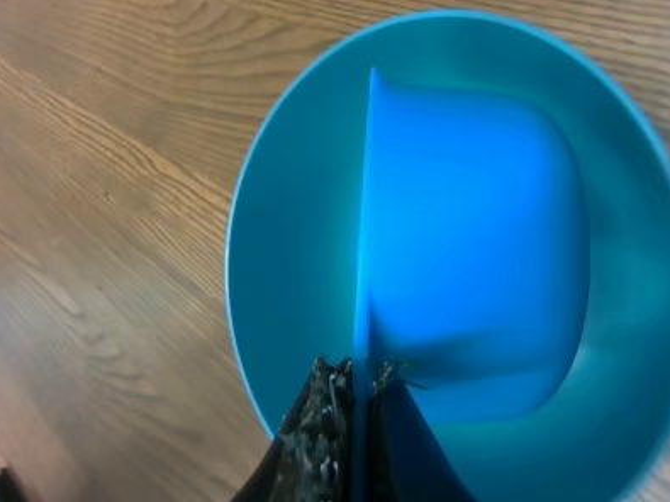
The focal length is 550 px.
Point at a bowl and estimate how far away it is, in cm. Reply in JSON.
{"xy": [579, 450], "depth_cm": 16.9}
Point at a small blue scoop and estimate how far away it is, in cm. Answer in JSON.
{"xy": [472, 236], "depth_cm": 10.4}
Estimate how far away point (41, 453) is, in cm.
50.7
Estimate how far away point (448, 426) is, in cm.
21.6
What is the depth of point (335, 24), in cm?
33.7
